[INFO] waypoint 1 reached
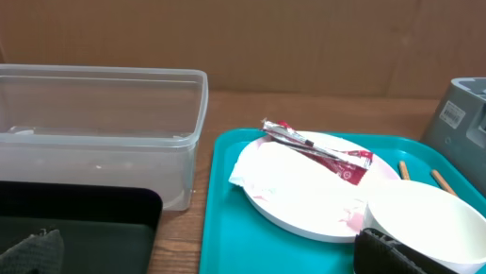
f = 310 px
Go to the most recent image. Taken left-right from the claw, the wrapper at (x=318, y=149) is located 13.5 cm right.
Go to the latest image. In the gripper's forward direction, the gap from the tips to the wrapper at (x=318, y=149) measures 26.2 cm.
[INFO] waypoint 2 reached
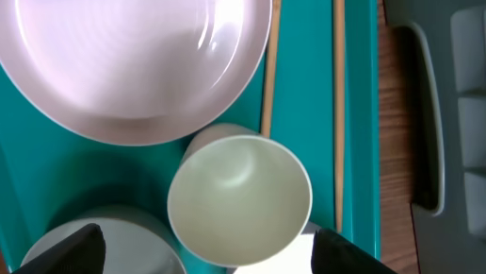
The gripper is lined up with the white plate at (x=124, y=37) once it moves 6.1 cm left and 3.6 cm up.
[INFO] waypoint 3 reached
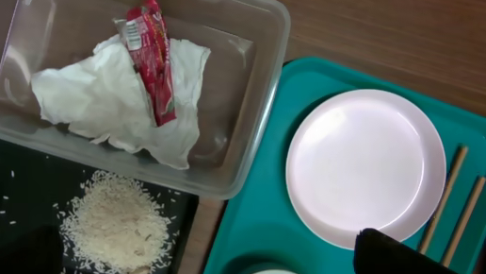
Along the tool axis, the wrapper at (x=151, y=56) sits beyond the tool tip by 27.5 cm.
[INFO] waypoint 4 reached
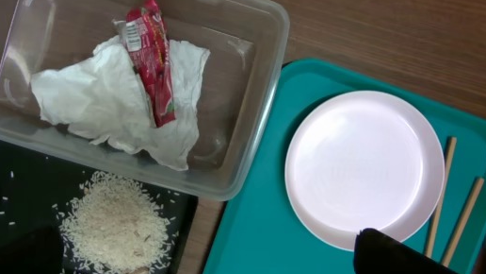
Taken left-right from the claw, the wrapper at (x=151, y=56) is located 6.7 cm left.
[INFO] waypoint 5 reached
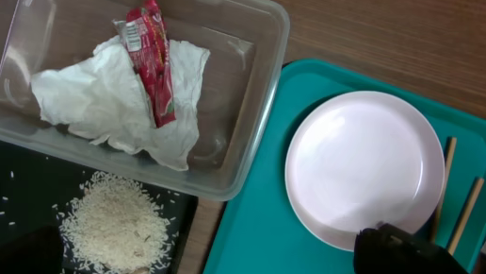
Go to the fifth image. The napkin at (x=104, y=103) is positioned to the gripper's left.
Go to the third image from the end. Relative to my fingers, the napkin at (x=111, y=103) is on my left.
